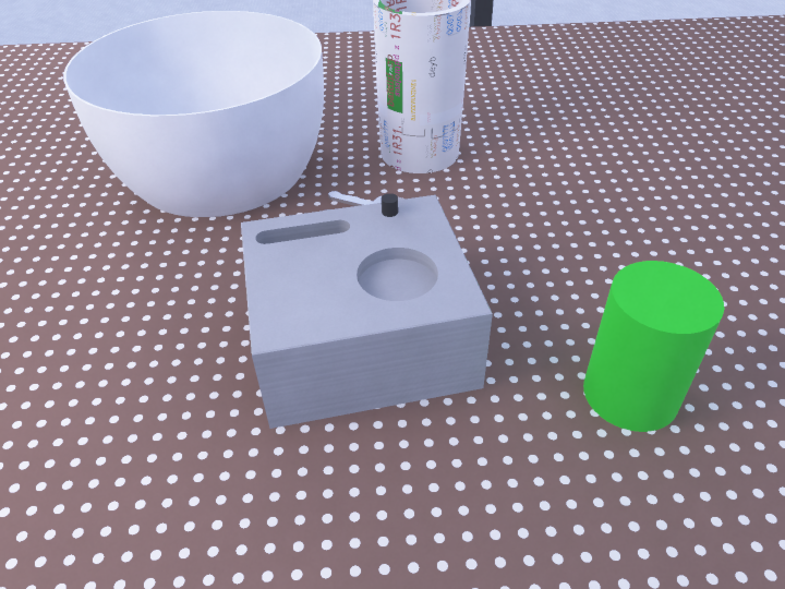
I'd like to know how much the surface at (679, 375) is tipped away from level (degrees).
90 degrees.
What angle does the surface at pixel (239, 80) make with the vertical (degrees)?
16 degrees.
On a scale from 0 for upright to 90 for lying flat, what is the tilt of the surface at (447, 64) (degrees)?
1 degree.
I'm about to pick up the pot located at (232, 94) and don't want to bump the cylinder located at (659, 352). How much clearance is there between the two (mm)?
197 mm.
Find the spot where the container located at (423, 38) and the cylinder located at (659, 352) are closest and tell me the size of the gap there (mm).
178 mm.
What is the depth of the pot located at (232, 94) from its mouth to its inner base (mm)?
73 mm.
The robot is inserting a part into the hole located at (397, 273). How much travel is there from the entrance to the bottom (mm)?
7 mm.
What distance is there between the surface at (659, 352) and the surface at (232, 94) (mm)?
349 mm.
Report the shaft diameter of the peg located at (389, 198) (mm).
8 mm.
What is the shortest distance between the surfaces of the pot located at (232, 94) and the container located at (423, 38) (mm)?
32 mm.
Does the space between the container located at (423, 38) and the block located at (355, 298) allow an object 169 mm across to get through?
Nope.
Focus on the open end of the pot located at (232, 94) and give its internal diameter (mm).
144 mm.
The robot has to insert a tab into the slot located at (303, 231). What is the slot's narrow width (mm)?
10 mm.
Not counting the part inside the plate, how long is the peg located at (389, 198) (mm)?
8 mm.
